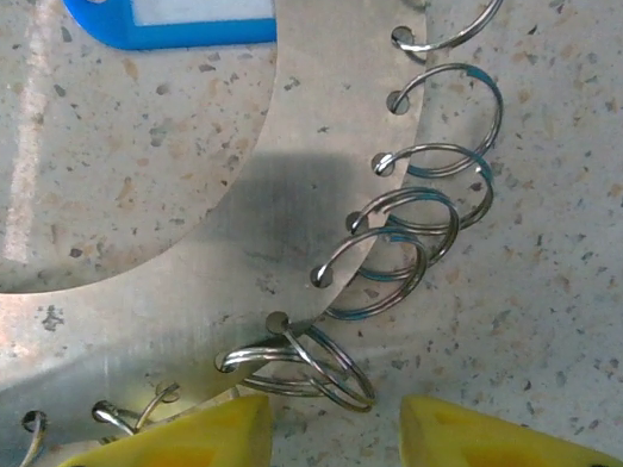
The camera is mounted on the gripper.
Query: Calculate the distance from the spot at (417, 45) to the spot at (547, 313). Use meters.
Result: 0.064 m
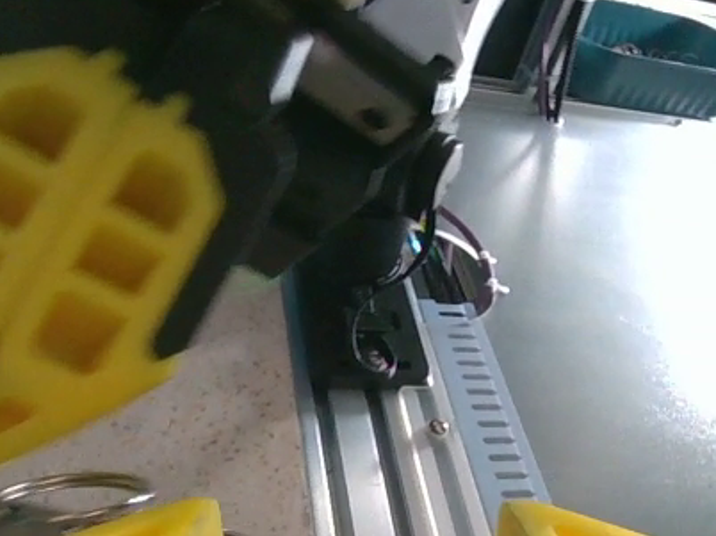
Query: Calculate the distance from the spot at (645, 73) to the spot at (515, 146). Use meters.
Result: 0.194 m
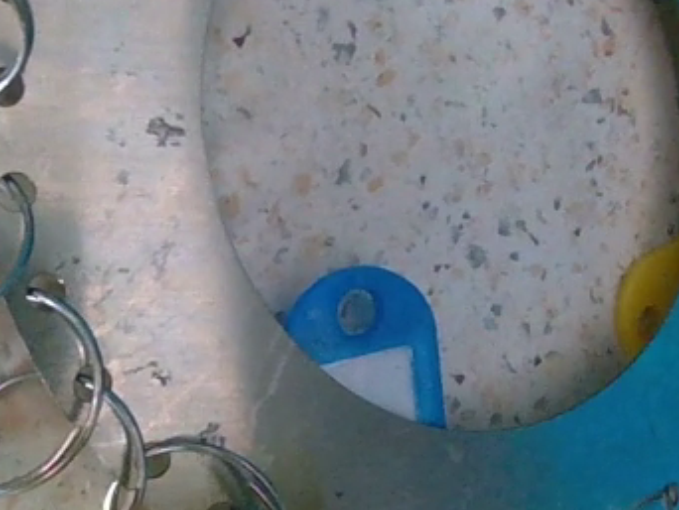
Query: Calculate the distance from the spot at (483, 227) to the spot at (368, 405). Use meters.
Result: 0.035 m
